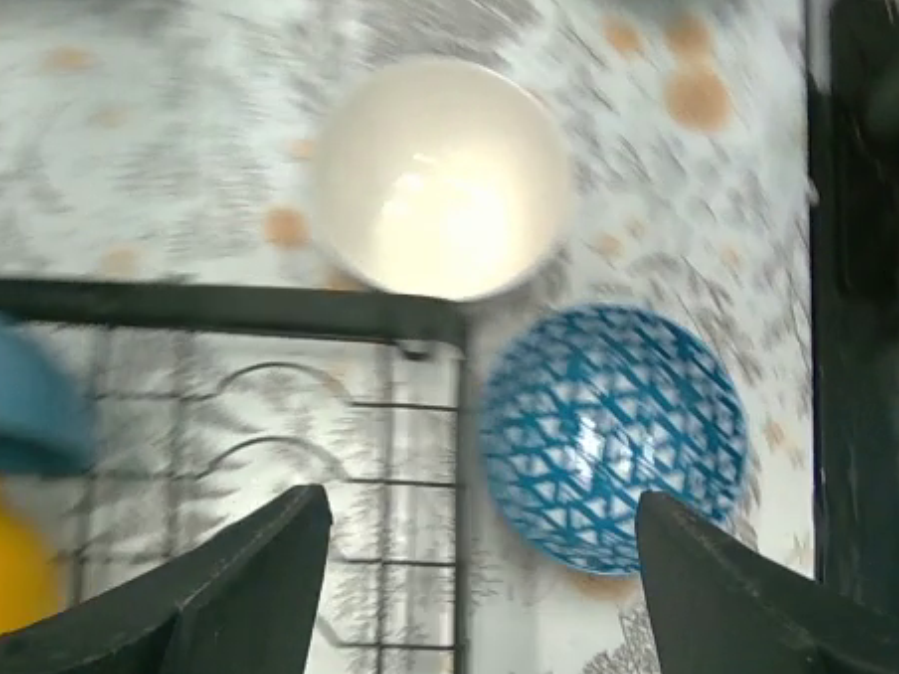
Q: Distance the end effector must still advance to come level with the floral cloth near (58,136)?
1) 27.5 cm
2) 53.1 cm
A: 1)
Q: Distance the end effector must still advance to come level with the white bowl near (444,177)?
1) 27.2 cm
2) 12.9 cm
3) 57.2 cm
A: 1)
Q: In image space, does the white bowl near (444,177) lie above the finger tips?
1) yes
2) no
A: 1)
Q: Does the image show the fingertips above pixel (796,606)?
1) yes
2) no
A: 1)
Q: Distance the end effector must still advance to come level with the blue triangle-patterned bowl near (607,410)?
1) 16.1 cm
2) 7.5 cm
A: 1)
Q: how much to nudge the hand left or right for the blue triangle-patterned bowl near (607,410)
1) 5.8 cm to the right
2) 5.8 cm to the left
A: 1)
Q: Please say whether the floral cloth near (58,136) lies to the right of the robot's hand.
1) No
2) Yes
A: 1)
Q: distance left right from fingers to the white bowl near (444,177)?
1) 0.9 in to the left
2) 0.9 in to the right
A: 1)
